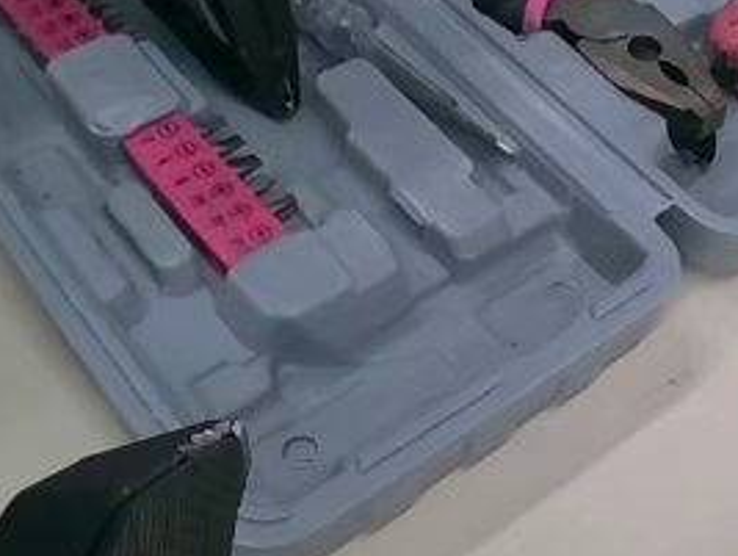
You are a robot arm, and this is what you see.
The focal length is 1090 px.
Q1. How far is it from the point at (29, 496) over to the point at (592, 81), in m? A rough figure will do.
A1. 0.23m.

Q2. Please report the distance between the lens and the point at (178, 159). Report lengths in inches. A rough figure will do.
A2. 10in.

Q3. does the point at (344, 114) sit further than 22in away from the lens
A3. No.

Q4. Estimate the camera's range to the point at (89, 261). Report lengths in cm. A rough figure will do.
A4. 25cm.

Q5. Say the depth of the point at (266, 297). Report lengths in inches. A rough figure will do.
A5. 9in.

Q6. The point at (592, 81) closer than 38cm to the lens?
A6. Yes.

